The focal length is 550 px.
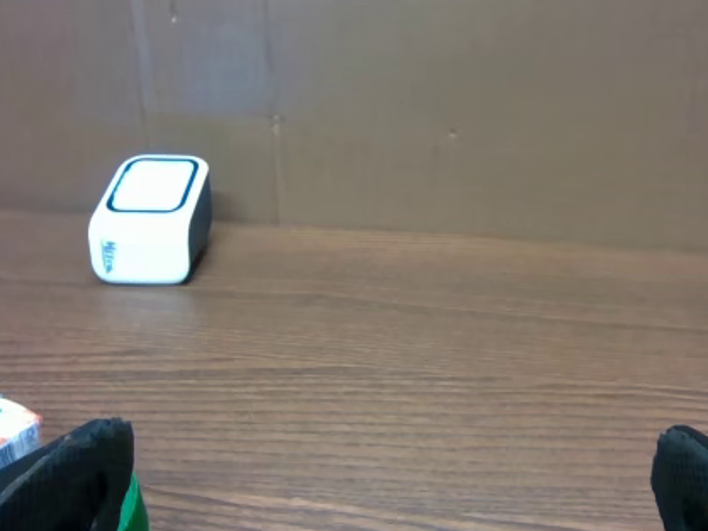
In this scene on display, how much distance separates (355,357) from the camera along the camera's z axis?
1.393 feet

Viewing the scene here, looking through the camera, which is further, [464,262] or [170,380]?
[464,262]

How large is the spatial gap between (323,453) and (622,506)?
0.17 metres

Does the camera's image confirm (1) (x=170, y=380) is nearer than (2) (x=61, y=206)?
Yes

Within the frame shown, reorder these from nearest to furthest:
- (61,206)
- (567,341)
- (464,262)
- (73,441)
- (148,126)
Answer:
(73,441) → (567,341) → (464,262) → (148,126) → (61,206)

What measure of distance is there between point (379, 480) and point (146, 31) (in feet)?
1.66

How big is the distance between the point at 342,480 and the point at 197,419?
0.350 ft

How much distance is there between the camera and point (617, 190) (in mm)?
576

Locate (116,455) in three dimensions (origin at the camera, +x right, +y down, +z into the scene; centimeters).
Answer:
(-3.9, 3.2, 9.6)

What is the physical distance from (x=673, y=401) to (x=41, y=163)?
0.70m

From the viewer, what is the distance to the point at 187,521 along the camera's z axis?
0.981ft

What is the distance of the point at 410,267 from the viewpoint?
1.820 feet

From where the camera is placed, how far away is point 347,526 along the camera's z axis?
0.964 ft

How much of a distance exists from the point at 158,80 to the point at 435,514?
0.52 meters

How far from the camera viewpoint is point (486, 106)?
1.828ft

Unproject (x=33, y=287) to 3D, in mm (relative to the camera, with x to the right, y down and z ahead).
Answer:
(-290, 20, 521)

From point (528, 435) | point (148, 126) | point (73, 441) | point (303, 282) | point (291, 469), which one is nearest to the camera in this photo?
point (73, 441)

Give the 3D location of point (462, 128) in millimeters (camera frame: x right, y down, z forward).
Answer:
(116, -145, 572)

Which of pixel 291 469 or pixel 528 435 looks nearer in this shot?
pixel 291 469

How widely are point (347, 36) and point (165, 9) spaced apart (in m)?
0.19

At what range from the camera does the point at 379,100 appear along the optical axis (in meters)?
0.57

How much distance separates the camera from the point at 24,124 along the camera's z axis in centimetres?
65.6

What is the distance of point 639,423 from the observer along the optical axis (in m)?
0.35
